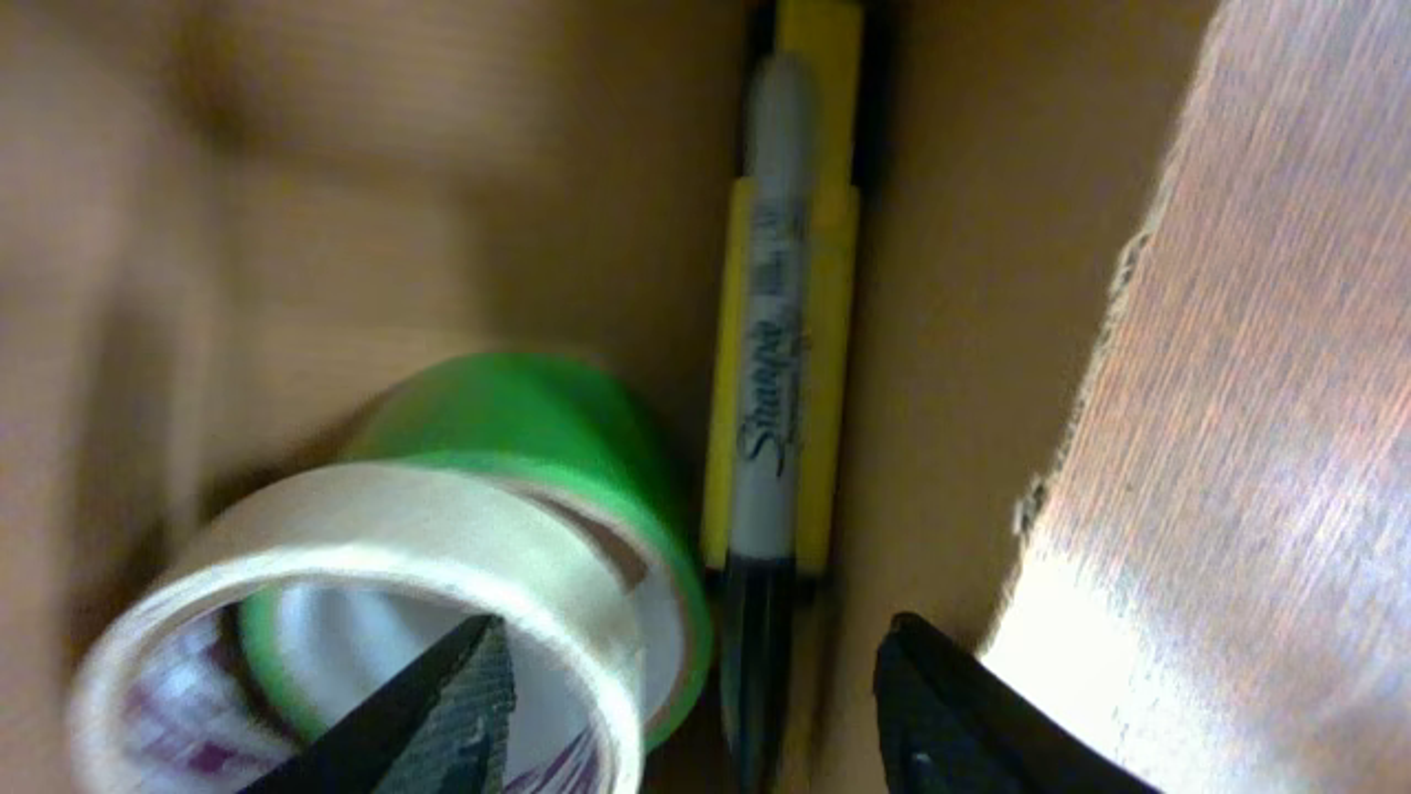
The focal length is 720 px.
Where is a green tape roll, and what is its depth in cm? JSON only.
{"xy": [536, 433], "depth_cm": 13.8}
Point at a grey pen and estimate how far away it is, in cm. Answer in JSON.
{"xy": [781, 98], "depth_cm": 12.6}
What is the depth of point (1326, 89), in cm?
15.9
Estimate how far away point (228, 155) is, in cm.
14.9
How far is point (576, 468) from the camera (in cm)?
13.3
